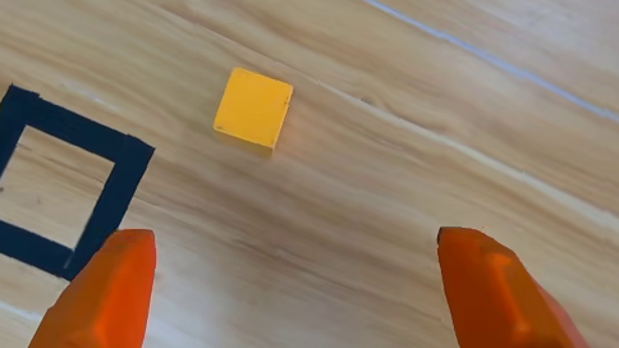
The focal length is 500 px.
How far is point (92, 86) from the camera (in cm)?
32.8
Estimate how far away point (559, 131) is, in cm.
35.3
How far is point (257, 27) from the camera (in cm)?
33.8
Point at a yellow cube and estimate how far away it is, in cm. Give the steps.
Location: (253, 108)
Endpoints: (242, 140), (264, 75)
Size in the image = sqrt((264 - 242)**2 + (140 - 75)**2) = 69 px
Physical size ~ 4.1 cm
Depth = focal length * physical size / size in the image = 500 * 4.1 / 69 = 29.7 cm
